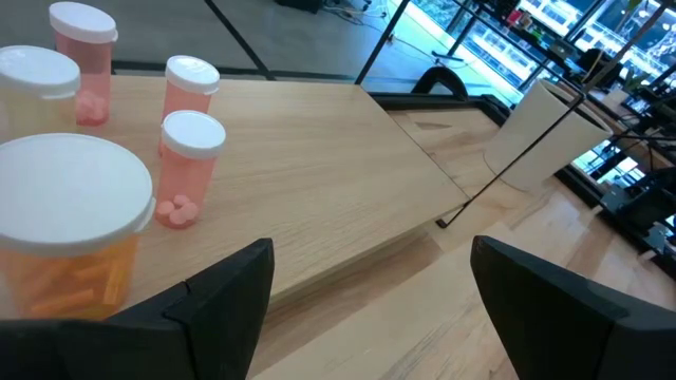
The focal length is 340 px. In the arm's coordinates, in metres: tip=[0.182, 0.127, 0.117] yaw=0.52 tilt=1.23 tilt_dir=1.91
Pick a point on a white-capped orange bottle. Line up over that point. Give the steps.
White-capped orange bottle: at (78, 201)
Spot straight below the gripper: (279, 354)
Error right in the image ≈ -0.084 m
Error up in the image ≈ 0.000 m
Image right, in the arm's axes = (cos(yaw), sin(yaw)) = (cos(0.52), sin(0.52)) = (0.868, 0.497)
Image up, in the arm's axes = (-sin(yaw), cos(yaw)) = (-0.497, 0.868)
Move = error right × image right + error up × image up = -0.084 × (0.868, 0.497) + 0.000 × (-0.497, 0.868) = (-0.073, -0.042) m
Goal = tip + move = (0.182, 0.127) + (-0.073, -0.042) = (0.109, 0.085) m
Length of the move = √((-0.073)² + (-0.042)²) = 0.084 m
Lined up already (within 0.02 m)? 0.084 ≥ 0.02, so no
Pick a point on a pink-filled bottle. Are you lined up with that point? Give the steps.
Pink-filled bottle: at (193, 132)
Spot straight below the gripper: (279, 354)
Error right in the image ≈ -0.071 m
Error up in the image ≈ 0.060 m
Image right, in the arm's axes = (cos(yaw), sin(yaw)) = (cos(0.52), sin(0.52)) = (0.868, 0.497)
Image up, in the arm's axes = (-sin(yaw), cos(yaw)) = (-0.497, 0.868)
Move = error right × image right + error up × image up = -0.071 × (0.868, 0.497) + 0.060 × (-0.497, 0.868) = (-0.091, 0.017) m
Goal = tip + move = (0.182, 0.127) + (-0.091, 0.017) = (0.091, 0.144) m
Length of the move = √((-0.091)² + 0.017²) = 0.093 m
Lined up (within 0.02 m)? 0.093 ≥ 0.02, so no
